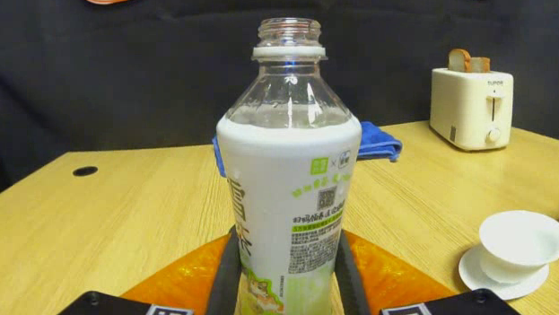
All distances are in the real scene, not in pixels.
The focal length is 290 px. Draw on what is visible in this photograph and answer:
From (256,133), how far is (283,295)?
87 mm

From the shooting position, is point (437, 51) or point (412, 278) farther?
point (437, 51)

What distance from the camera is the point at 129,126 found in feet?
1.768

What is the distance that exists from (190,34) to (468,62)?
54.5 cm

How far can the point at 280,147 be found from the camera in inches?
3.47

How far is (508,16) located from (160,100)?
0.877 metres

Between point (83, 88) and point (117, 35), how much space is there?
0.488 ft

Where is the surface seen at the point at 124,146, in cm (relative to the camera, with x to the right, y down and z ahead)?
(-33.6, -1.4, 56.0)

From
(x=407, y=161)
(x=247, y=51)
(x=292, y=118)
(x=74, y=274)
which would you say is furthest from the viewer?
(x=247, y=51)

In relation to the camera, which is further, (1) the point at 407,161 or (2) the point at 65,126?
(2) the point at 65,126

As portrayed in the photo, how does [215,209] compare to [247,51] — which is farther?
[247,51]

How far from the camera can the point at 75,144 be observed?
539mm

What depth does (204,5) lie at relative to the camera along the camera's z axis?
45.0cm

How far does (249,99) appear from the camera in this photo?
0.100 meters

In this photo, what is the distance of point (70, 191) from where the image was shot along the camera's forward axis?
0.365 meters

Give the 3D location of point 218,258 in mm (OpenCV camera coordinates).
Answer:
(-27, 54, 123)

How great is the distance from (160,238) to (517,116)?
31.39 inches

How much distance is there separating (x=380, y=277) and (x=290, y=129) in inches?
3.01

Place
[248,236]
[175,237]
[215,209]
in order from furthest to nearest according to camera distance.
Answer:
[215,209] → [175,237] → [248,236]

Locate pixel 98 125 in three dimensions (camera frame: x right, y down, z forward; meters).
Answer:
(-0.391, -0.062, 0.528)

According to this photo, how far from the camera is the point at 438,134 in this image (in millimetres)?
551

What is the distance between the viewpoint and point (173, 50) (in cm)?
48.1

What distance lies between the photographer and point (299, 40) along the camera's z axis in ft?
0.317
